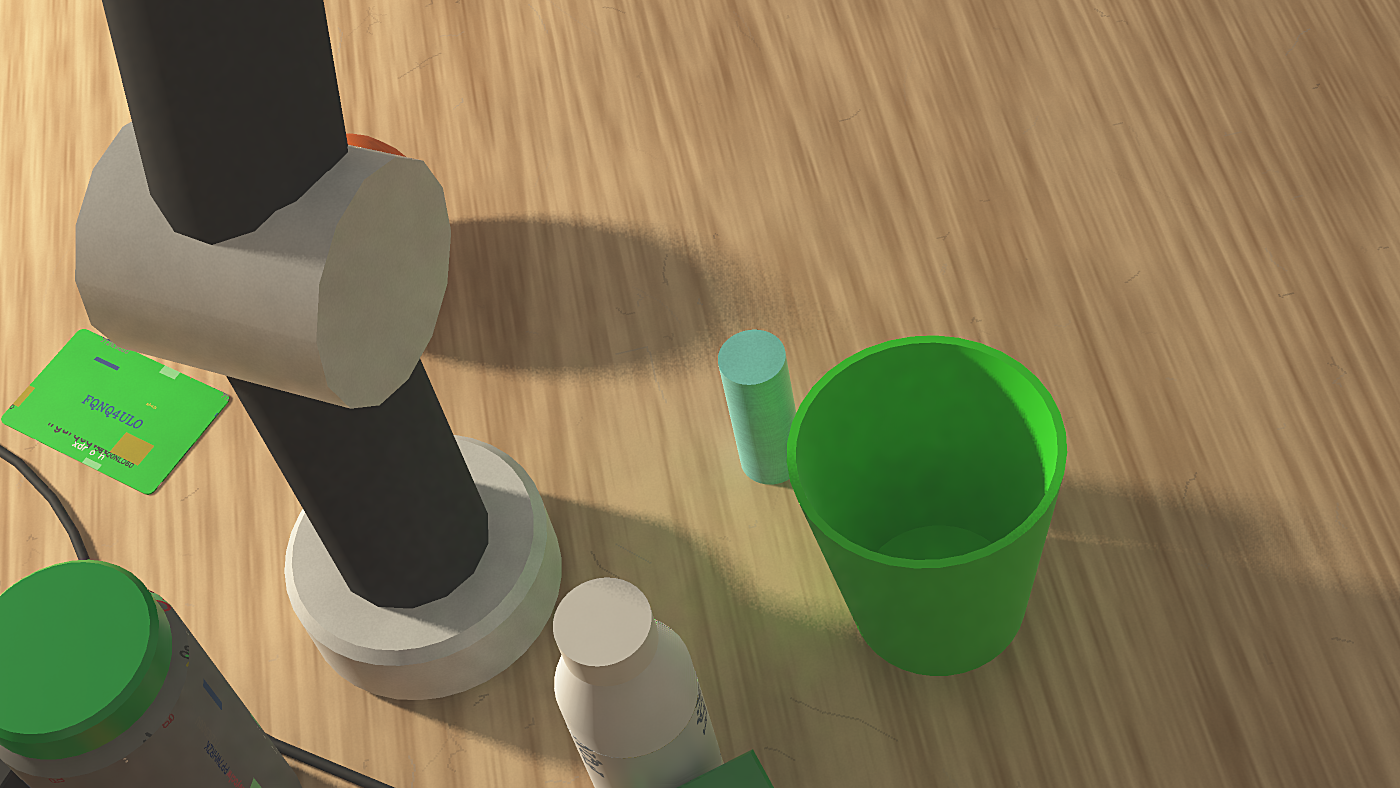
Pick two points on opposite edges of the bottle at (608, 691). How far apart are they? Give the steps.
Actual span ≈ 4.3 cm
Edge pixels: (560, 708), (692, 664)
Span in the image = sqrt((692 - 560)^2 + (708 - 664)^2) = 139 px
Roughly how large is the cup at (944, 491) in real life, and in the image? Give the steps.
Actual span ≈ 11.4 cm
Edge pixels: (876, 345), (1013, 637)
Span in the image = sqrt((1013 - 876)^2 + (637 - 345)^2) = 323 px
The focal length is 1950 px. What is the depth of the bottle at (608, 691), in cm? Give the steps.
Distance from the camera = focal length * actual span / span in the image = 1950 * 4.3 / 139 = 60.3 cm
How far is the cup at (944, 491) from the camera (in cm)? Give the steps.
Distance from the camera = focal length * actual span / span in the image = 1950 * 11.4 / 323 = 68.8 cm
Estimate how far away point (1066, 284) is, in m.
0.778
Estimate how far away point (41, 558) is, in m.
0.772
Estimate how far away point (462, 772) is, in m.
0.692
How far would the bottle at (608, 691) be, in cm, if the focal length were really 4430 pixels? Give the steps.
Distance from the camera = focal length * actual span / span in the image = 4430 * 4.3 / 139 = 137.0 cm
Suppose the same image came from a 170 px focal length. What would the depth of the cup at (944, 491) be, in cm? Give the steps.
Distance from the camera = focal length * actual span / span in the image = 170 * 11.4 / 323 = 6.0 cm
